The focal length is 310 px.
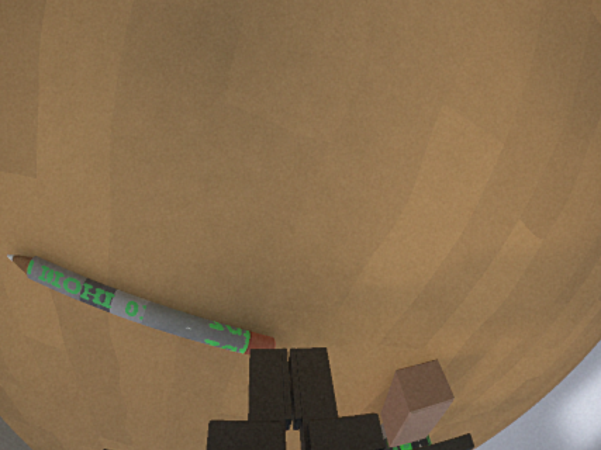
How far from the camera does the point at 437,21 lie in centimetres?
8.5

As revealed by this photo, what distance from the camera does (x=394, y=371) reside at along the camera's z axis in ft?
0.614

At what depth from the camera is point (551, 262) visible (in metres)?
0.159

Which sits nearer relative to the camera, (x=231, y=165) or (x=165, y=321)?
(x=231, y=165)

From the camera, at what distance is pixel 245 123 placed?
9.6 cm

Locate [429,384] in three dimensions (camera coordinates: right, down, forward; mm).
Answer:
(86, 101, 171)

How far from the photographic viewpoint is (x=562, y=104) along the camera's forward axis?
0.345 ft

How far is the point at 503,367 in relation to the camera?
22.4cm

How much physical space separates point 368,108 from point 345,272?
6.9 cm

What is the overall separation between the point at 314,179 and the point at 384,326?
0.313 feet

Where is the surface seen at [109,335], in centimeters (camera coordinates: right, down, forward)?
(-10.3, 6.2, 14.0)

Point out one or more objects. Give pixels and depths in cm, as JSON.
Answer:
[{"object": "block", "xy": [415, 402], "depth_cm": 16.1}, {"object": "marker", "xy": [140, 308], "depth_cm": 12.0}]

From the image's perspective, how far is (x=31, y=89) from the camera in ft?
0.244

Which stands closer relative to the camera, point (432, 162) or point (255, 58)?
point (255, 58)

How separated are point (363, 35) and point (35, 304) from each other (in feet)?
0.662

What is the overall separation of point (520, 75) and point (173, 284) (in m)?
0.174

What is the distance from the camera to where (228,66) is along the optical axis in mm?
86
